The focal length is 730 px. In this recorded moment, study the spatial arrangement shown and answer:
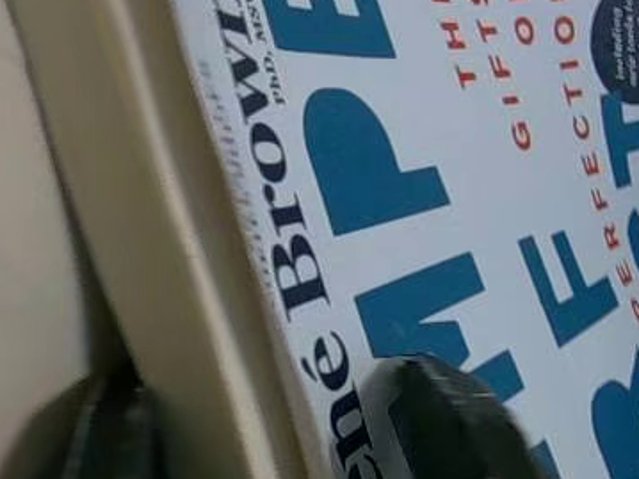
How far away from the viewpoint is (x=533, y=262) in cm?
14.8

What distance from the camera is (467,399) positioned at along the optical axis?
93 millimetres

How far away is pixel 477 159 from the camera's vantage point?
0.468 feet

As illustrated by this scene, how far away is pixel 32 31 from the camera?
0.090 metres

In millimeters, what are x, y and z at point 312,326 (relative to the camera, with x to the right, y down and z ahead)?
(-1, 12, 97)

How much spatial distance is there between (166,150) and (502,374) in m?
0.079

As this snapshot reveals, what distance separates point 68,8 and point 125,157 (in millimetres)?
20

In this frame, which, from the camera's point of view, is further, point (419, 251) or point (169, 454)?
point (419, 251)

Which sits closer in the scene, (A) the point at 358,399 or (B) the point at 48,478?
(B) the point at 48,478

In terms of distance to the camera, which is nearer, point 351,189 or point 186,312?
point 186,312

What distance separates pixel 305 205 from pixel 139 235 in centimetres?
2.5

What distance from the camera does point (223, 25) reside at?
0.308ft

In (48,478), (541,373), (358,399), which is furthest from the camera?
(541,373)

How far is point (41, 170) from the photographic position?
0.093m

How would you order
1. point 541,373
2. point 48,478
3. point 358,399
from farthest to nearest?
point 541,373, point 358,399, point 48,478

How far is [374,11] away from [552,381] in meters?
0.078

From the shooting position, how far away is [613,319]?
0.544 ft

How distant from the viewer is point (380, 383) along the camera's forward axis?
4.20 inches

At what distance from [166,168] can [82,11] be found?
2.2 centimetres

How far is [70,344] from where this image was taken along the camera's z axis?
9.1 centimetres

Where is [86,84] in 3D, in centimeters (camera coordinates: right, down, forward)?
(-2.9, -1.9, 8.7)

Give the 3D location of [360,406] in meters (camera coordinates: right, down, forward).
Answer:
(0.006, 0.023, 0.101)

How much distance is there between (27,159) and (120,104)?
17 mm
